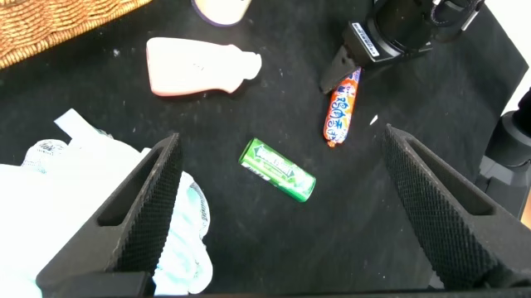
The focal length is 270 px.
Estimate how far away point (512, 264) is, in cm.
6.1
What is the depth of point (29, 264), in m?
0.125
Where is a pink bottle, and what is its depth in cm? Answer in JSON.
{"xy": [194, 66], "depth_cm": 25.2}
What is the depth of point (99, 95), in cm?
23.8
